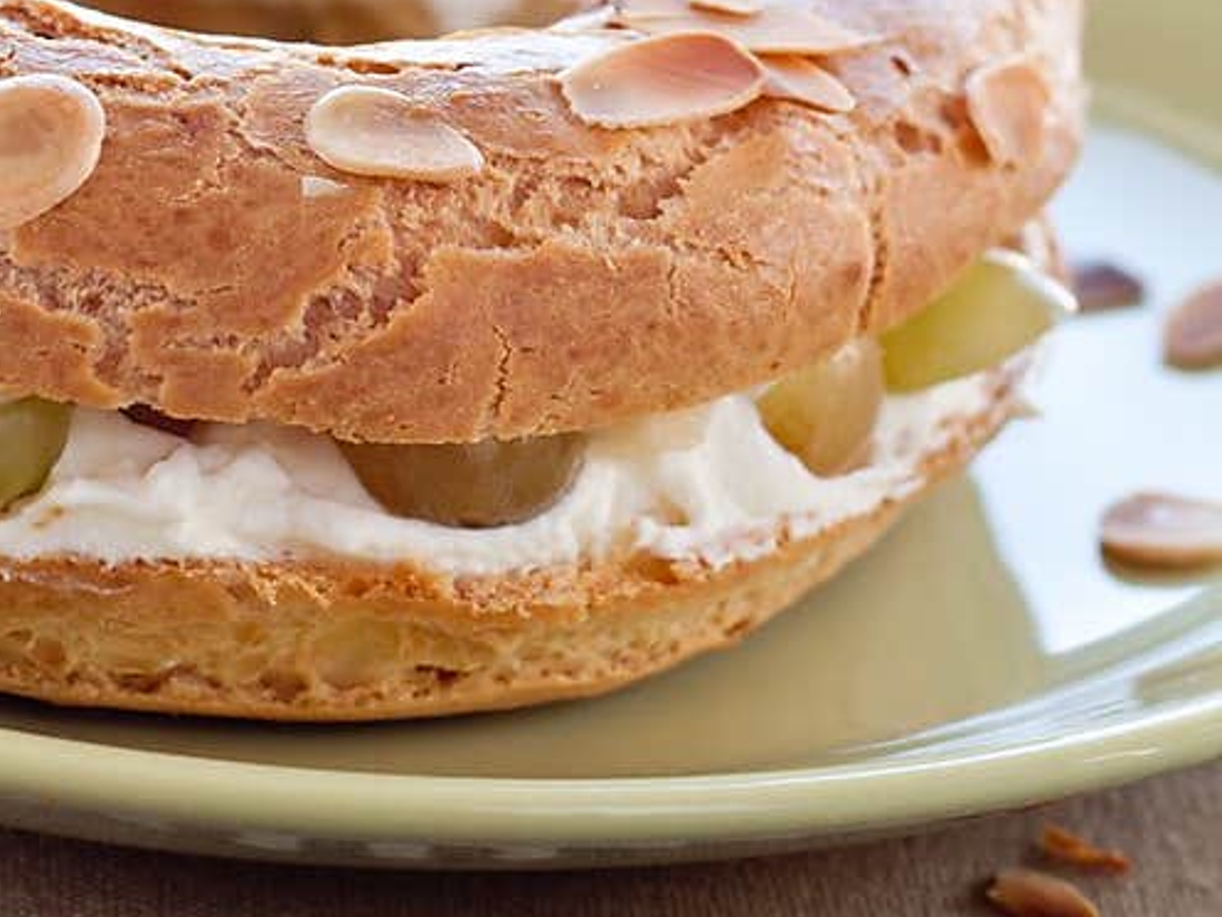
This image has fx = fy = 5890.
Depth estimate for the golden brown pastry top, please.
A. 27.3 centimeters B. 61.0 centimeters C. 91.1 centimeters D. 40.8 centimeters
D. 40.8 centimeters

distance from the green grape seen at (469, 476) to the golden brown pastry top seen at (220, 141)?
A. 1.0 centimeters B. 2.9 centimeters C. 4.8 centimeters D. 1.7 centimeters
B. 2.9 centimeters

